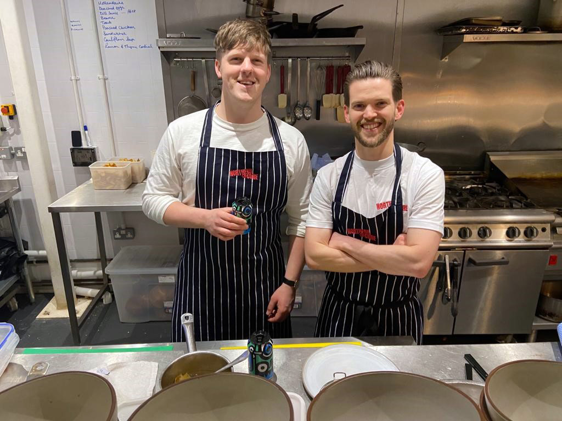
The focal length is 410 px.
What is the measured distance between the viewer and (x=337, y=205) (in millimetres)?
1415

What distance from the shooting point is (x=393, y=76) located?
49.5 inches

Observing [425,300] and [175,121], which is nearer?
[175,121]

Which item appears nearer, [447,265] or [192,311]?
[192,311]

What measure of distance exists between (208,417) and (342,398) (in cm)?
20

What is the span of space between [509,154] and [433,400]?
2.82 meters

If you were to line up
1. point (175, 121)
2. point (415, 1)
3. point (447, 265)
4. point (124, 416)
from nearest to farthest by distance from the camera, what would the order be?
point (124, 416)
point (175, 121)
point (447, 265)
point (415, 1)

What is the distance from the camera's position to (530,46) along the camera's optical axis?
2809mm

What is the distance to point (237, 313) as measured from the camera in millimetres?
1626

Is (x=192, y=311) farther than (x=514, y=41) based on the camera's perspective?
No

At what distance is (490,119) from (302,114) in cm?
138

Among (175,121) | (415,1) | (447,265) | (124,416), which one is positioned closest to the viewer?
(124,416)

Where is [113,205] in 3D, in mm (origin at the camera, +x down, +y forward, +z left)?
(-31, 2424, 997)

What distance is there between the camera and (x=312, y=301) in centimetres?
295

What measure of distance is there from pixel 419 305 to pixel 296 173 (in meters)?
0.69

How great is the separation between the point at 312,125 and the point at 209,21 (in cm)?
100

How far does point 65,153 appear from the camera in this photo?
2994 millimetres

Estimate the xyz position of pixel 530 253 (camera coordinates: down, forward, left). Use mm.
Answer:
(245, 2314, -1424)

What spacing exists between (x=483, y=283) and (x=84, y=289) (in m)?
2.85

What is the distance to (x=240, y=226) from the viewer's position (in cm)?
129

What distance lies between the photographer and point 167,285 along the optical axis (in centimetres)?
285

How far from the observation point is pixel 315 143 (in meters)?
3.02

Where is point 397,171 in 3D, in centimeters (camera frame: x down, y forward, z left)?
(-13, 135, -39)
